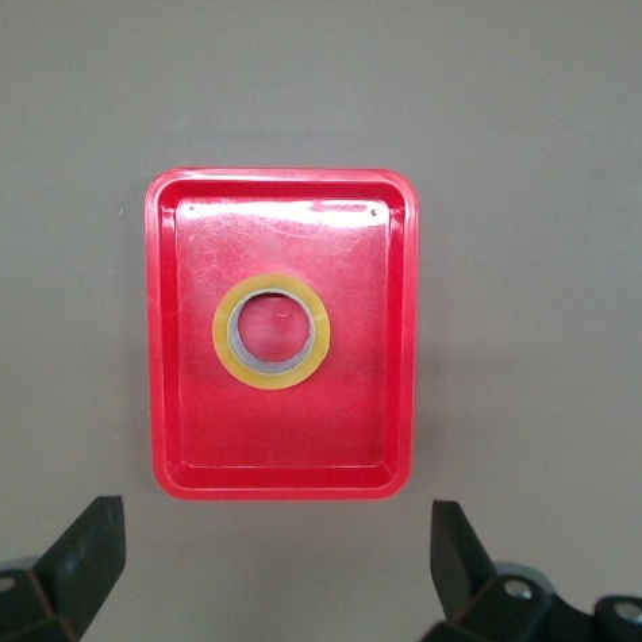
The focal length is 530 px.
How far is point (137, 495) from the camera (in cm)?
56.3
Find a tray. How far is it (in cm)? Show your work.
Location: (168, 400)
Opposite edges: (281, 169), (281, 499)
Apparent size = 499 - 169 = 330 px
Actual size ~ 33.0 cm
Depth = focal length * actual size / apparent size = 530 * 33.0 / 330 = 53.0 cm
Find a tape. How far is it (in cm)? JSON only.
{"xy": [270, 331], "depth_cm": 54.7}
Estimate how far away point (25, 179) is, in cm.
52.3
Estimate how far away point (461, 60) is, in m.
0.522
